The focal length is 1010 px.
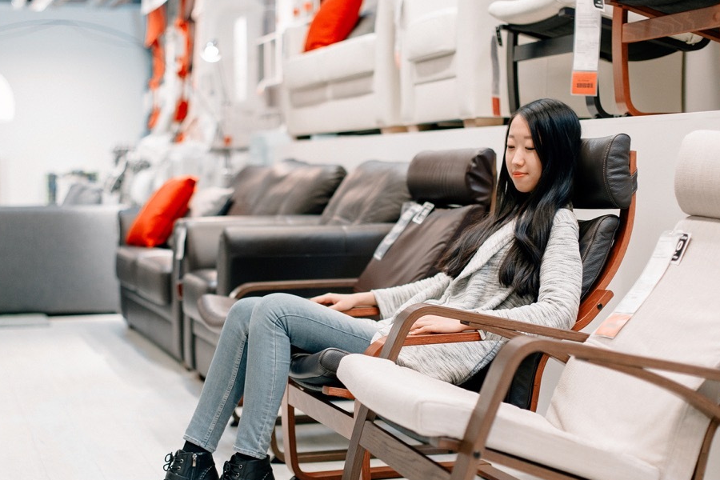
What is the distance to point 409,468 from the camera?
194 cm

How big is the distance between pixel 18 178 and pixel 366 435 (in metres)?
10.5

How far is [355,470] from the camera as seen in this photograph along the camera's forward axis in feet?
6.96

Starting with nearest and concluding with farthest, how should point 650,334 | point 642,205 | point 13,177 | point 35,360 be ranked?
point 650,334, point 642,205, point 35,360, point 13,177

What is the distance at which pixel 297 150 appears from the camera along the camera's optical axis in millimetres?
5602

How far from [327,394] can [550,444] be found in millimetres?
647

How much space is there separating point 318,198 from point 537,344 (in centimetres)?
263

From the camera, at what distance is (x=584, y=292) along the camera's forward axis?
235 cm

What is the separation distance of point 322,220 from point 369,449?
6.66 ft

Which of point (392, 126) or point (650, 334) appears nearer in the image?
point (650, 334)

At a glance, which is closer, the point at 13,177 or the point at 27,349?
the point at 27,349

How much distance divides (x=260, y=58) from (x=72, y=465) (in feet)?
20.2

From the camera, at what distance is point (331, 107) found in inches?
207

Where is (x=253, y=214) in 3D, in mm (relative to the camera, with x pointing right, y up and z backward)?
(-496, 117, -4664)

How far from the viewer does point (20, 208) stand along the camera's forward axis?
573cm

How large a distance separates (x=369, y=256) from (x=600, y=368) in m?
1.48

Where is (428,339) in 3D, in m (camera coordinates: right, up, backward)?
(0.15, -0.21, -2.18)

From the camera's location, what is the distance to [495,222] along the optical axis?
2.55 m

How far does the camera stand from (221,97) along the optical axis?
9.01m

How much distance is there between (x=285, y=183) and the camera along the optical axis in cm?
454

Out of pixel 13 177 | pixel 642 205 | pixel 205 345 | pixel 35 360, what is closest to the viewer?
pixel 642 205

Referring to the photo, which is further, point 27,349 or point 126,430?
point 27,349

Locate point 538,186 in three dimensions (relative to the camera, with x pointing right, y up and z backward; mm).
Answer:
(427, 129, -2422)
